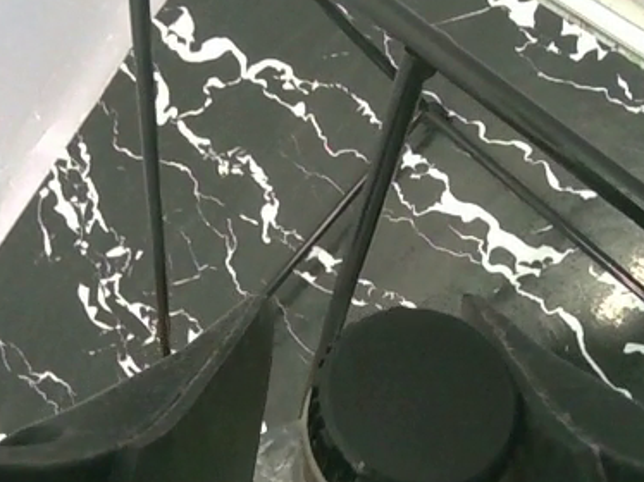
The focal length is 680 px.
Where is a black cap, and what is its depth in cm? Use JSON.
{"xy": [414, 398], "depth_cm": 9.9}
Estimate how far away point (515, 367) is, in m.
0.099
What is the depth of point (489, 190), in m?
0.311
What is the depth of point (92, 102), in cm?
41.0
